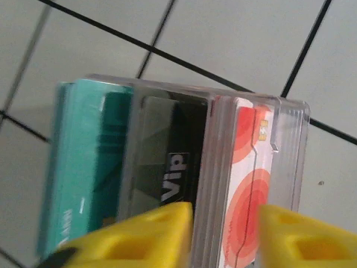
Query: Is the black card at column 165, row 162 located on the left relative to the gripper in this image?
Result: Yes
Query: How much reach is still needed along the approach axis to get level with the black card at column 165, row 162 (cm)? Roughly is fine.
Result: 6
